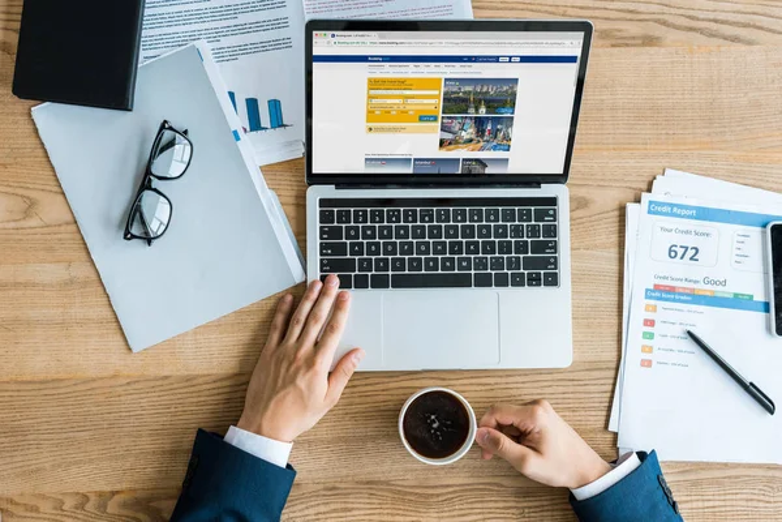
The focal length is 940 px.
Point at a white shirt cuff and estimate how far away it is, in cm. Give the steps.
Location: (609, 476)
Edges: (576, 499), (637, 457)
Span in pixels = √((637 − 576)² + (499 − 457)²) = 74 px
Physical span ≈ 8.2 cm
Depth = focal length × physical span ÷ span in pixels = 940 × 8.2 ÷ 74 = 104.2 cm
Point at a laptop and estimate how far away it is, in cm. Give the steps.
Location: (446, 187)
Edges: (430, 22), (462, 367)
Span in pixels = √((462 − 430)² + (367 − 22)²) = 346 px
Physical span ≈ 39.0 cm
Depth = focal length × physical span ÷ span in pixels = 940 × 39.0 ÷ 346 = 106.0 cm
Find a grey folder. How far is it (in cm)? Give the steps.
Location: (205, 201)
Edges: (140, 68), (226, 313)
Span in pixels = √((226 − 140)² + (313 − 68)²) = 260 px
Physical span ≈ 29.5 cm
Depth = focal length × physical span ÷ span in pixels = 940 × 29.5 ÷ 260 = 106.7 cm
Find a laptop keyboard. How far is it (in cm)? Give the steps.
Location: (438, 242)
Edges: (318, 242), (558, 244)
Span in pixels = √((558 − 318)² + (244 − 242)²) = 240 px
Physical span ≈ 27.2 cm
Depth = focal length × physical span ÷ span in pixels = 940 × 27.2 ÷ 240 = 106.5 cm
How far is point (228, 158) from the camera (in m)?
1.075
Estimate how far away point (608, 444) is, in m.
1.085
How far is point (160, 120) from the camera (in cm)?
107.1
